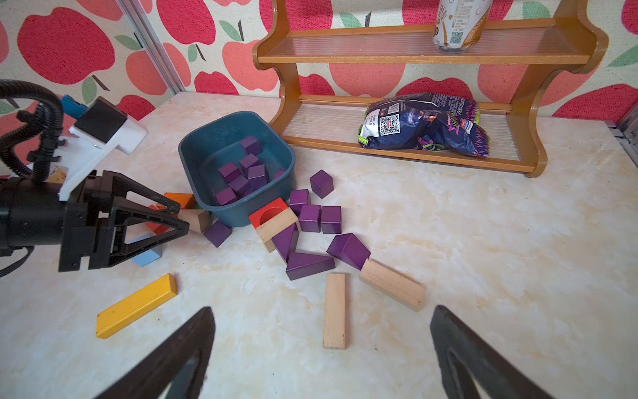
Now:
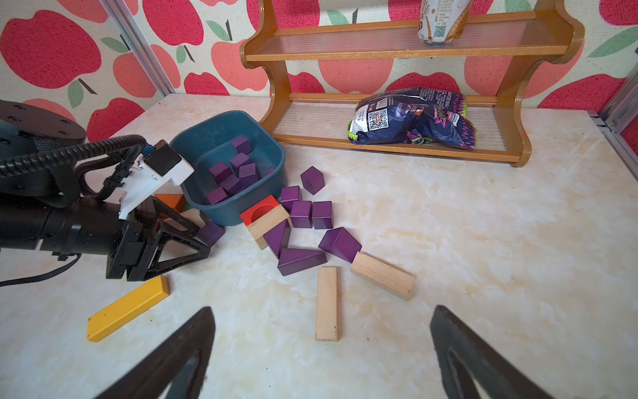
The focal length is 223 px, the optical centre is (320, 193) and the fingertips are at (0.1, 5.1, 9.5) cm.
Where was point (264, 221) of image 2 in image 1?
[273, 224]
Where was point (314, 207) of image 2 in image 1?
[323, 212]
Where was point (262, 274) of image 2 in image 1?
[269, 277]
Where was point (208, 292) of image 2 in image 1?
[216, 294]
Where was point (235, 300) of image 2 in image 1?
[242, 303]
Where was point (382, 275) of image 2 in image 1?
[391, 283]
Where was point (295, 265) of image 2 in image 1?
[303, 270]
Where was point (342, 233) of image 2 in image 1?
[351, 239]
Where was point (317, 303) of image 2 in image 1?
[324, 309]
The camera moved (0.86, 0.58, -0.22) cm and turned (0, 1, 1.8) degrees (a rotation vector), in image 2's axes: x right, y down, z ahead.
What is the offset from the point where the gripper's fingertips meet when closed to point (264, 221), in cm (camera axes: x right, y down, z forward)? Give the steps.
Match in image 1: (273, 224)
Lens distortion: small
Corrected for the turn = (273, 224) rotated by (0, -1, -1.8) degrees = (270, 226)
Shift in x = 270 − 264 = 6 px, too small to triangulate
Estimated depth ≈ 33.1 cm
Right of the camera ≈ -8.2 cm
Down from the camera ≈ 4.0 cm
From the fingertips = (right, down, depth) − fingertips = (-8.2, 4.0, 33.1) − (0.1, 5.1, 9.5) = (-8.3, -1.1, 23.6) cm
Between the fingers? no
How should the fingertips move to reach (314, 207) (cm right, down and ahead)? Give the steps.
Match in image 1: (323, 212)
Lens distortion: small
Corrected for the turn = (323, 212) rotated by (0, -1, -1.8) degrees = (320, 212)
Shift in x = 320 − 314 = 6 px, too small to triangulate
Estimated depth ≈ 33.6 cm
Right of the camera = (x − centre x) × depth / focal length = (314 − 320) × 33.6 / 223 = -0.9 cm
Down from the camera = (y − centre y) × depth / focal length = (207 − 193) × 33.6 / 223 = 2.1 cm
From the fingertips = (right, down, depth) − fingertips = (-0.9, 2.1, 33.6) − (0.1, 5.1, 9.5) = (-1.0, -3.0, 24.1) cm
Between the fingers? no
